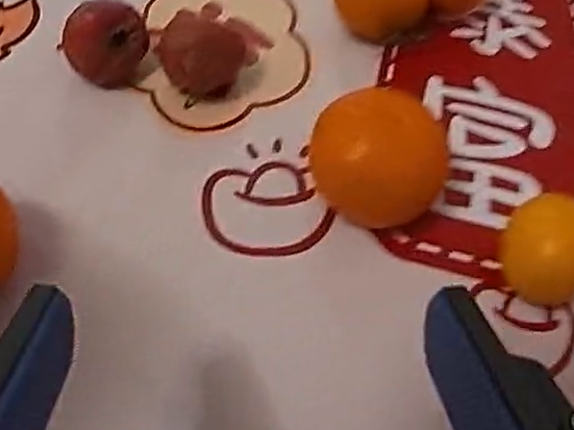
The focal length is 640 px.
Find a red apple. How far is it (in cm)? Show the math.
Location: (103, 39)
Endpoints: (65, 22), (142, 59)
Span in the image = √((142 - 65)² + (59 - 22)²) = 85 px
Actual span ≈ 3.2 cm
Distance from the camera = focal length · actual span / span in the image = 640 · 3.2 / 85 = 24.1 cm
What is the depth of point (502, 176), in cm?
21.9
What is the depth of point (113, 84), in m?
0.245
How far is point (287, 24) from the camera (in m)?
0.270
